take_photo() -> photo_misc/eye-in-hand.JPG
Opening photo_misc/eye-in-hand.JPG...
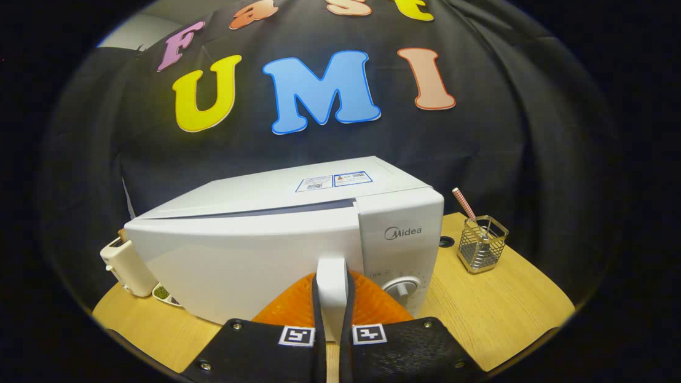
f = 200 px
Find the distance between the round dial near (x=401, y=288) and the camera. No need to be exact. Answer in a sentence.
It's about 16 centimetres away.

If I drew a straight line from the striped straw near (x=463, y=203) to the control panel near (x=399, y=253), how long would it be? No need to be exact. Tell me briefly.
27 centimetres or so.

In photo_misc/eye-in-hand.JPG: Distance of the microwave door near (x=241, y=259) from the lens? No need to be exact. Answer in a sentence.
I'd say 14 centimetres.

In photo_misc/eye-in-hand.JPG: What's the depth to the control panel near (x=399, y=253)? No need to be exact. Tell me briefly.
Roughly 16 centimetres.

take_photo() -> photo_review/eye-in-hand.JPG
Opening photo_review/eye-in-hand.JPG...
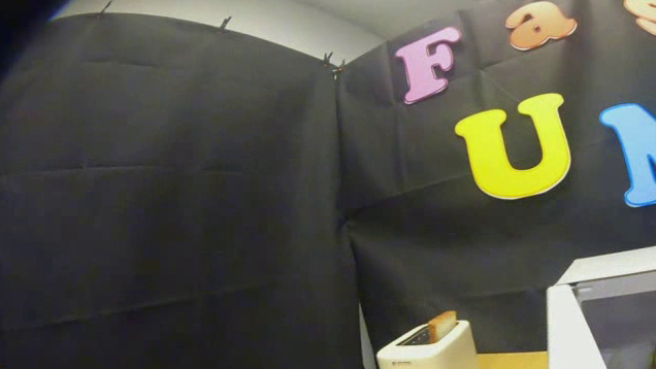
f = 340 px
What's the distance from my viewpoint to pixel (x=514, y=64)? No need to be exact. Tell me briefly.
About 83 centimetres.

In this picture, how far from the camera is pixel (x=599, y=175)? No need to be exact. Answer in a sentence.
I'd say 61 centimetres.

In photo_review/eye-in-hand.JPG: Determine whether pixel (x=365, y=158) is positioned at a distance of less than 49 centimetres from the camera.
No.

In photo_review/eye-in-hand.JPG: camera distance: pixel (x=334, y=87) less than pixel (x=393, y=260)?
No.

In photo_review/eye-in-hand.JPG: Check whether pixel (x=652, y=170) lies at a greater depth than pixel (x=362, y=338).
No.

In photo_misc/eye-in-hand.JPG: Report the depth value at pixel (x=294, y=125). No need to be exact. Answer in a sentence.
It's 56 centimetres away.

